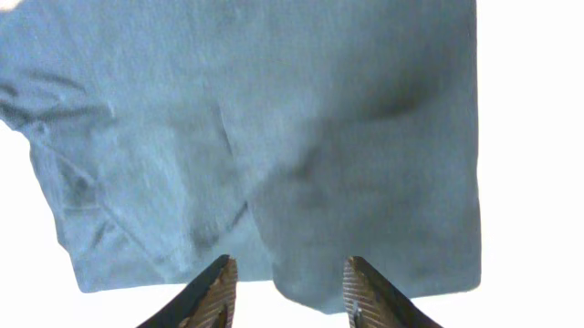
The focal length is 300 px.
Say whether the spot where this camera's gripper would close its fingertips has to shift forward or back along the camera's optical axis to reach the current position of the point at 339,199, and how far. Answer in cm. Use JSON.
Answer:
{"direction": "forward", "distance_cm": 10.9}

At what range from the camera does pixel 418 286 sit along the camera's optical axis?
0.211 meters

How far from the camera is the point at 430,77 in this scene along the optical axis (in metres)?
0.165

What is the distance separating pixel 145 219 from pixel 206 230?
62 millimetres

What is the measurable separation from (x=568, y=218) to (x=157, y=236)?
0.977ft

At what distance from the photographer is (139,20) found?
201mm

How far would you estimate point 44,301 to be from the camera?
346 mm

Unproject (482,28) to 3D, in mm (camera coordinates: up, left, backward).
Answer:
(70, -101, -154)

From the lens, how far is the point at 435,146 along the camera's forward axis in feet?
0.580

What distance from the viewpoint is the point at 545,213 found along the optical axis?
0.175 meters

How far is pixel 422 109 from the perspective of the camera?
0.172 meters

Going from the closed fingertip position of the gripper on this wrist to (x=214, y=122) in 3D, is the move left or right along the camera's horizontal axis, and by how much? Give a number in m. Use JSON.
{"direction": "left", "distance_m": 0.053}

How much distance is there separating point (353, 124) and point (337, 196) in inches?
2.00

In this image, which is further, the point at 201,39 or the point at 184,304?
the point at 201,39

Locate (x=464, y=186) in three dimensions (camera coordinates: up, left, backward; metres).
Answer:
(-0.014, -0.107, -0.180)

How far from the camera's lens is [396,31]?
0.535 ft

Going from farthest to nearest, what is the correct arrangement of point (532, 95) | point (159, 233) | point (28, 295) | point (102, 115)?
point (28, 295) → point (159, 233) → point (102, 115) → point (532, 95)

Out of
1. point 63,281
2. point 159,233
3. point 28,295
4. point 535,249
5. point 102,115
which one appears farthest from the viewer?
point 28,295

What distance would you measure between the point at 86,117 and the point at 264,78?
15.9 centimetres

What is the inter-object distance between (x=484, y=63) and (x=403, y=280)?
0.494 feet

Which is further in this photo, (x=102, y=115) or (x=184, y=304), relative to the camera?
(x=102, y=115)

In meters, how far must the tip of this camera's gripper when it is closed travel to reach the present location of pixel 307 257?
0.134

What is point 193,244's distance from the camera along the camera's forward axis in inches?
9.88

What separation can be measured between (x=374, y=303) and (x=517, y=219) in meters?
0.167

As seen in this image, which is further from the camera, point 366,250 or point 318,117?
point 366,250

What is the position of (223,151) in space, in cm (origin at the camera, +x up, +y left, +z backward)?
(0.8, 4.8, -21.7)

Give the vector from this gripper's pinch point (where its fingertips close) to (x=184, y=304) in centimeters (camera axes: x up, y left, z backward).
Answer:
(0.5, 2.2, 3.4)
